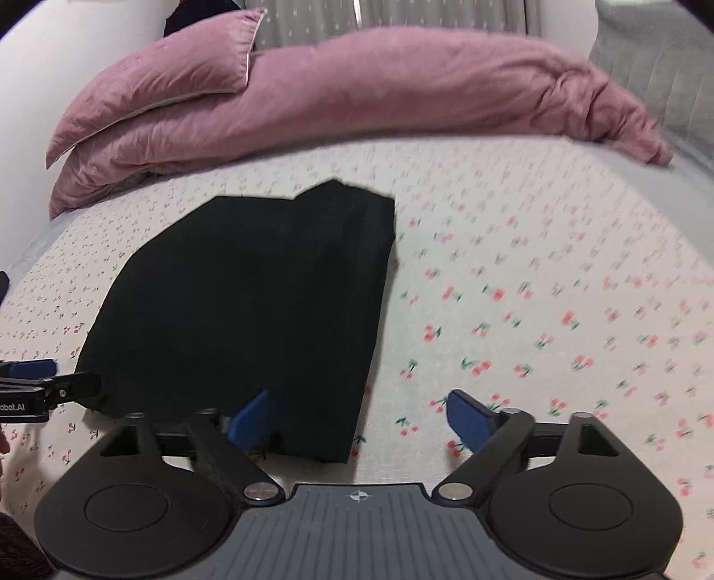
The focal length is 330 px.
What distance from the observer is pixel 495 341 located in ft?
0.658

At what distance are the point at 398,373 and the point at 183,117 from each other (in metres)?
0.639

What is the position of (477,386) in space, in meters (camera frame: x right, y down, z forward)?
(0.067, 0.041, 0.180)

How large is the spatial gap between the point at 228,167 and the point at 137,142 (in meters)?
0.234

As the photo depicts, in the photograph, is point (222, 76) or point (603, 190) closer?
point (603, 190)

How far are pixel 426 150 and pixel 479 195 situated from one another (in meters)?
0.206

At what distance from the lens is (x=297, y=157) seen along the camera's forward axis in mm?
520

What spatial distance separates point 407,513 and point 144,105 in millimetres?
777

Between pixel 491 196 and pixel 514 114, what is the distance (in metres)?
0.382

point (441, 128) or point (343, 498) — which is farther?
point (441, 128)

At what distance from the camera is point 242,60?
490 mm

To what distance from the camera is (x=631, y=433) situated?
135 millimetres

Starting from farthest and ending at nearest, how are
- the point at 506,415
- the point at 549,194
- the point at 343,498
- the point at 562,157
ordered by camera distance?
1. the point at 562,157
2. the point at 549,194
3. the point at 506,415
4. the point at 343,498

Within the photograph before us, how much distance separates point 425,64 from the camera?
48.9 cm

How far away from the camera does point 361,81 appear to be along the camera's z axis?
1.600 ft

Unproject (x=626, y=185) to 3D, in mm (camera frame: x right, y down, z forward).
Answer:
(389, -188, 345)

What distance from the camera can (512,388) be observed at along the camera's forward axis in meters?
0.173

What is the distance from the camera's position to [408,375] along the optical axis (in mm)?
195

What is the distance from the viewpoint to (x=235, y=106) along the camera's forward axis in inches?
19.74

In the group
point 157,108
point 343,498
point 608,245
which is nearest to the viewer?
point 343,498

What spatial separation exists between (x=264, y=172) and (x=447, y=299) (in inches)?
15.27

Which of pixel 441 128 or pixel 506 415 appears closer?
pixel 506 415

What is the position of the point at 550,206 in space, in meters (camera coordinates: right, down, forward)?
(0.199, -0.113, 0.296)
